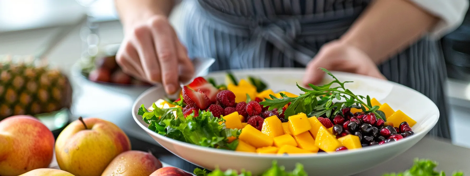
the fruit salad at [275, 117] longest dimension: 31.8 cm
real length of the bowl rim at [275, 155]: 28.3 cm
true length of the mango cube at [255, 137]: 3.5 cm
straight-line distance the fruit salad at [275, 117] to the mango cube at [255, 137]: 4.7 cm
